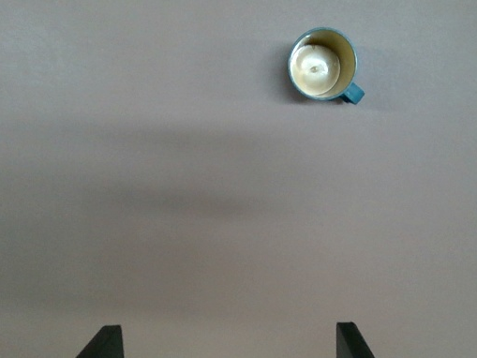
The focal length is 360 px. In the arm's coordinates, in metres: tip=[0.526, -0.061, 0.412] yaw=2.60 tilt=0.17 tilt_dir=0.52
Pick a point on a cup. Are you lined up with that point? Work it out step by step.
Cup: pixel (322, 61)
Spot straight below the gripper: (267, 165)
Offset right in the image: about 0.080 m
Offset up in the image: about 0.152 m
Image right, in the arm's axes = (cos(yaw), sin(yaw)) = (cos(2.60), sin(2.60)) = (-0.857, 0.516)
Image up, in the arm's axes = (-sin(yaw), cos(yaw)) = (-0.516, -0.857)
Move = offset right * image right + offset up * image up = 0.080 * (-0.857, 0.516) + 0.152 * (-0.516, -0.857) = (-0.147, -0.089) m
Target = tip + move = (0.526, -0.061) + (-0.147, -0.089) = (0.379, -0.150) m
Distance to move = sqrt((-0.147)^2 + (-0.089)^2) = 0.172 m
Lined up (within 0.02 m)? 0.172 >= 0.02, so no
